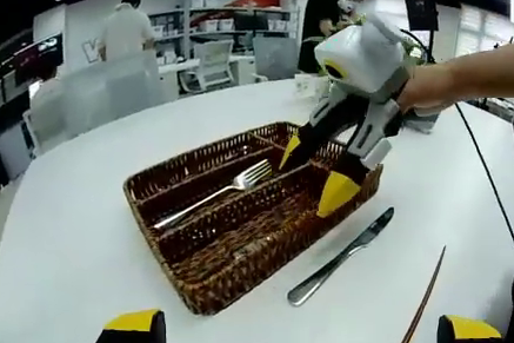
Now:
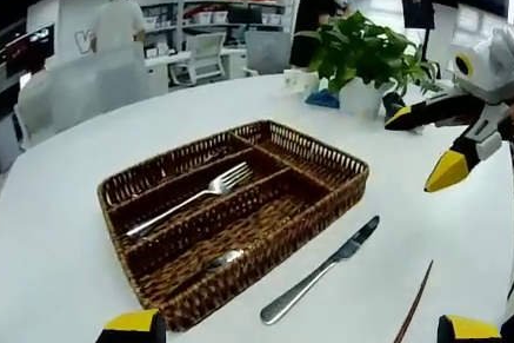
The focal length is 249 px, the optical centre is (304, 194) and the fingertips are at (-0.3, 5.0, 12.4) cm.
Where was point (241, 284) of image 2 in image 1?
[269, 268]
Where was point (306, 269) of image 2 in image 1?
[329, 255]
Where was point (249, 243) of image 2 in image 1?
[274, 232]
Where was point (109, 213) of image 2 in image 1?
[138, 207]
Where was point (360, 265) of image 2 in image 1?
[379, 250]
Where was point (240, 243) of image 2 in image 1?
[265, 232]
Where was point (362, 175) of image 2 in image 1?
[376, 169]
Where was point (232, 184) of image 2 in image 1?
[255, 180]
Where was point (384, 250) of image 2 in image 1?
[400, 236]
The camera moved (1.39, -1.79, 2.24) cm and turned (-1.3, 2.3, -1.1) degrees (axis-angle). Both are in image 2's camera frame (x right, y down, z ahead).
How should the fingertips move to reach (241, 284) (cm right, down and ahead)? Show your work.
Match in image 1: (269, 268)
Lens distortion: too large to triangulate
Estimated depth ≈ 23.0 cm
Right of the camera ≈ -6.2 cm
Down from the camera ≈ 8.9 cm
From the fingertips = (right, down, depth) − fingertips = (-6.2, 8.9, 23.0) − (-0.3, 5.0, 12.4) = (-5.9, 3.9, 10.6) cm
Would the fingertips close on that exact spot? no
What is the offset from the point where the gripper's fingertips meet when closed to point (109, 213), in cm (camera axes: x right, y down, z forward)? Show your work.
Match in image 1: (138, 207)
Lens distortion: too large to triangulate
Estimated depth ≈ 23.6 cm
Right of the camera ≈ -23.9 cm
Down from the camera ≈ 2.3 cm
From the fingertips = (right, down, depth) − fingertips = (-23.9, 2.3, 23.6) − (-0.3, 5.0, 12.4) = (-23.6, -2.7, 11.2) cm
Would the fingertips close on that exact spot? no
